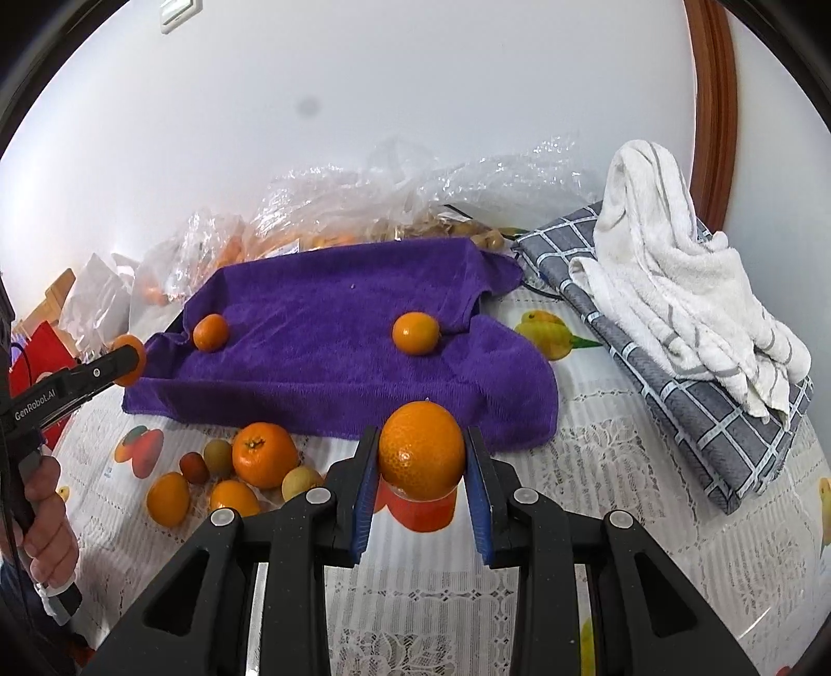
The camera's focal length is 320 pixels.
(1) Compute the depth of the purple towel located at <310, 360> in camera coordinates. (in centimetres) Tell me briefly.
Solution: 26 centimetres.
(2) Compute the depth of the small orange located at <422, 442> in camera coordinates. (in centimetres) Tell me briefly.
Solution: 10 centimetres.
(3) Compute the depth of the white cloth located at <676, 291> in camera coordinates. (in centimetres) Tell me briefly.
Solution: 18 centimetres.
(4) 1.3 centimetres: is the small orange located at <422, 442> wider than that? True or false?
Solution: True
(5) Calculate the distance from the small orange located at <422, 442> to the white cloth located at <676, 291>. (in centimetres) Tell me briefly.
Solution: About 21 centimetres apart.
